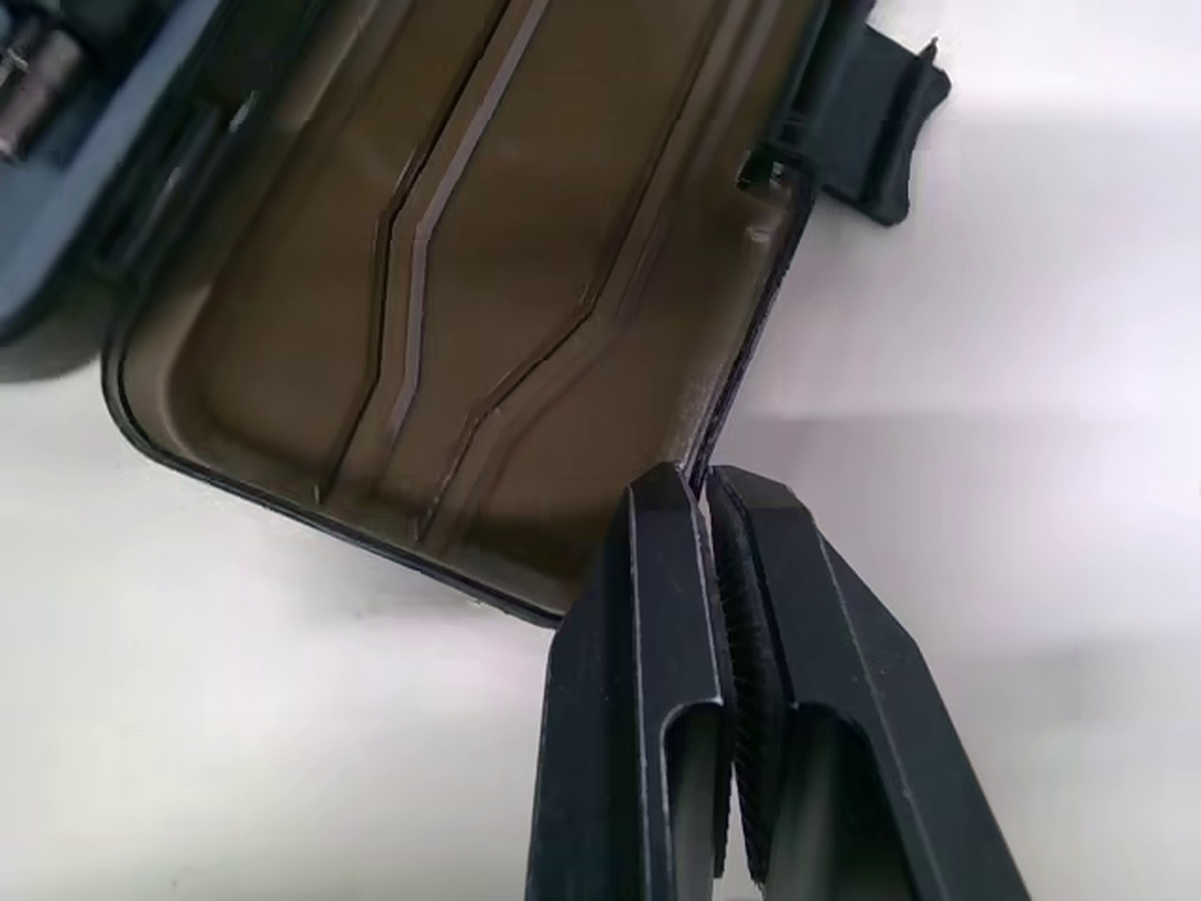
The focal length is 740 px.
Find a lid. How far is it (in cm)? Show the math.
Position in the image: (464, 291)
Endpoints: (167, 99), (756, 333)
Size in the image = √((756 − 167)² + (333 − 99)²) = 634 px
True size ≈ 9.1 cm
Depth = focal length × true size / size in the image = 740 × 9.1 / 634 = 10.6 cm
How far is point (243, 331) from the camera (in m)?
0.10
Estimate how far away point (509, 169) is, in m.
0.11
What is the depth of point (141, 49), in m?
0.10
